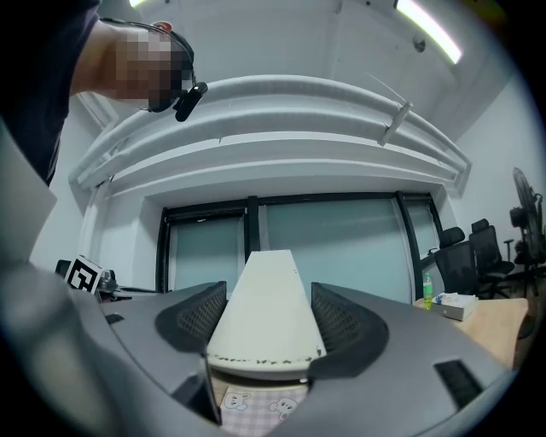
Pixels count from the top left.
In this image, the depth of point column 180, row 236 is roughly 42.2 inches.
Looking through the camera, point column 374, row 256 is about 40.3 inches away.
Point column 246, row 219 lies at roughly 41.1 inches from the camera.
